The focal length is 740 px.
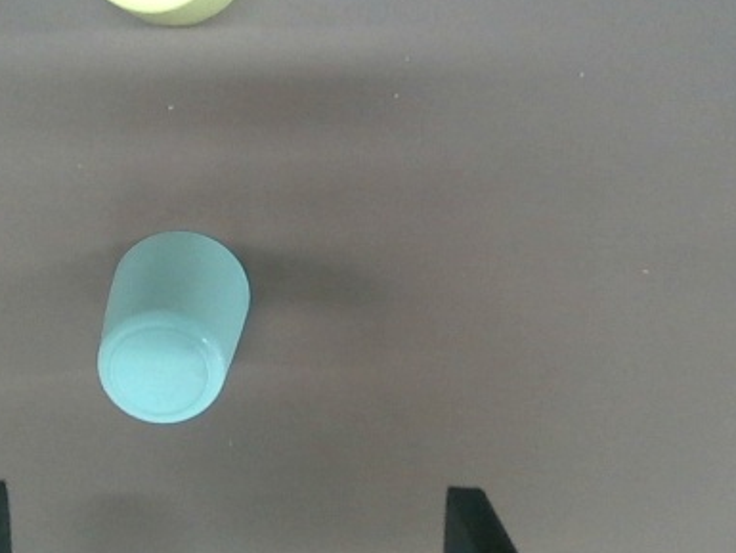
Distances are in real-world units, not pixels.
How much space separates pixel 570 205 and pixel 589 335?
8.0 centimetres

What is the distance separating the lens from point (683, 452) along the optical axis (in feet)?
1.56

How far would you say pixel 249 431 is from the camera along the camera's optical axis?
0.43 metres

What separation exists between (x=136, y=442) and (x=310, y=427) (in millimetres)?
102

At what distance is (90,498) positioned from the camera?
43.7 cm

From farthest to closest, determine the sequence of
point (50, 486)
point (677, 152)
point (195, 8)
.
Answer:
point (50, 486)
point (677, 152)
point (195, 8)

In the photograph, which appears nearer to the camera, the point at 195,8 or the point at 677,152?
the point at 195,8

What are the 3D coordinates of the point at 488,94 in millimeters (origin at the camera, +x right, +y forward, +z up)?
(60, 375, 91)

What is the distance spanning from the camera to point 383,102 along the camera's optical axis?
1.212 feet

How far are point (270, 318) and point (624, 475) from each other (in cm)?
24.1

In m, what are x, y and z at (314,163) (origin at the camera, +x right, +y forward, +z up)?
(-0.028, 0.377, 0.058)

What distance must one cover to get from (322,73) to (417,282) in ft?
0.41

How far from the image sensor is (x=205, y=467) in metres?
0.44

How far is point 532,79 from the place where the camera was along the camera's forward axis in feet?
1.23

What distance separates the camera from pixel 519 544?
489 millimetres

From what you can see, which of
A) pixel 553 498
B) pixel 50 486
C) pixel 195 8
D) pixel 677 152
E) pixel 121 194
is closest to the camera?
pixel 195 8

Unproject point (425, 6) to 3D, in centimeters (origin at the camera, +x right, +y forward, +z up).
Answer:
(2.7, 35.5, 13.0)

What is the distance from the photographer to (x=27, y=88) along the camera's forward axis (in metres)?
0.34

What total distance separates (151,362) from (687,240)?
29.2cm

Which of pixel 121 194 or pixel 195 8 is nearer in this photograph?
pixel 195 8

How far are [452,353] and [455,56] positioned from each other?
0.16 metres

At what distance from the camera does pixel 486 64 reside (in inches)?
14.54

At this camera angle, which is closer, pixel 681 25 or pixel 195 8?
pixel 195 8
